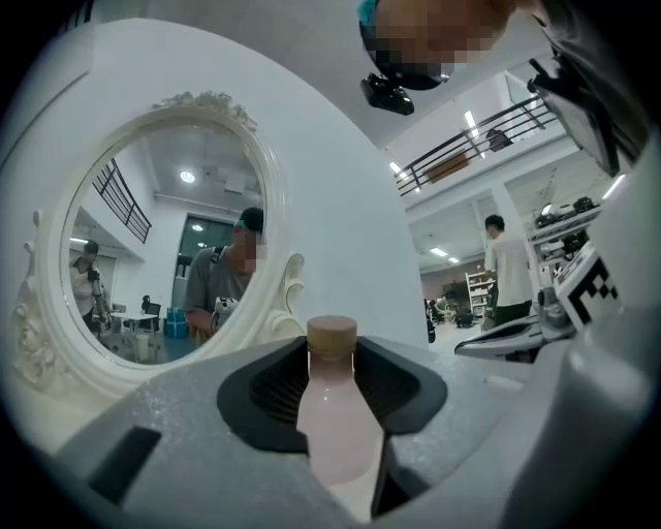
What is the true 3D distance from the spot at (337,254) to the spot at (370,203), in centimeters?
34.5 cm
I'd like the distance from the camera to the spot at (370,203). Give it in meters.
0.646 m
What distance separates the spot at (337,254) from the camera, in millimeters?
446 mm
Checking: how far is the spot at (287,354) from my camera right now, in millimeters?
81 mm
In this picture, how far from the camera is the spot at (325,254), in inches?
16.6 in
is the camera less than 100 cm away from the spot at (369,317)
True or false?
true
